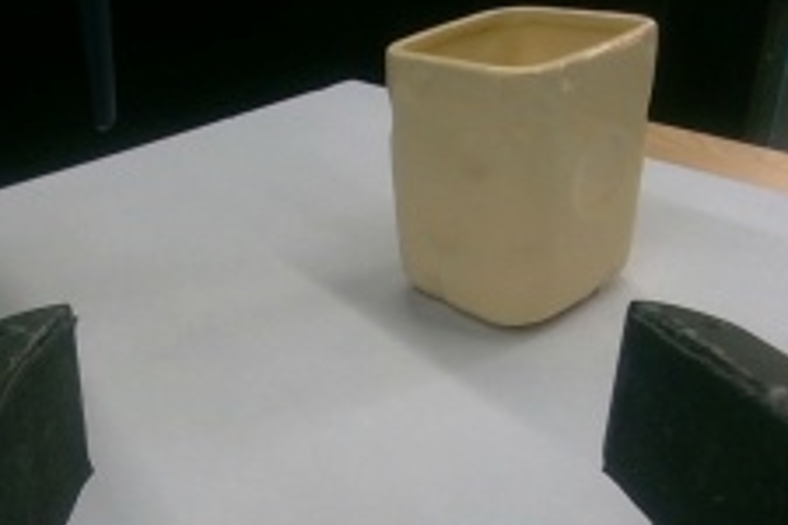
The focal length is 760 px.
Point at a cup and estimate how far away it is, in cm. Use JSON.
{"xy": [520, 155], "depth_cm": 27.3}
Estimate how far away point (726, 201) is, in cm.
39.8
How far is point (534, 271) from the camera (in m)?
0.301
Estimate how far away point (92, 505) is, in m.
0.273
